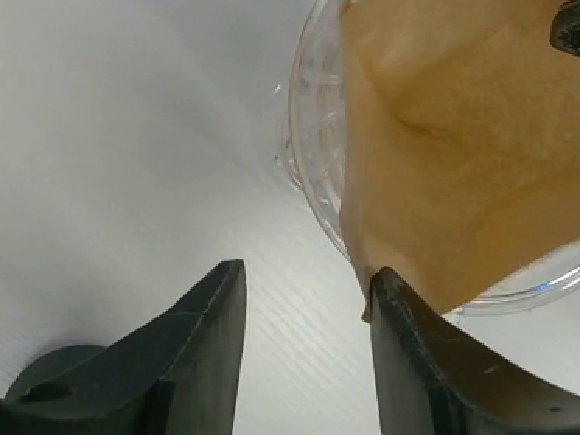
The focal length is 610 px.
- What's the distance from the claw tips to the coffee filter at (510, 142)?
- 69 mm.
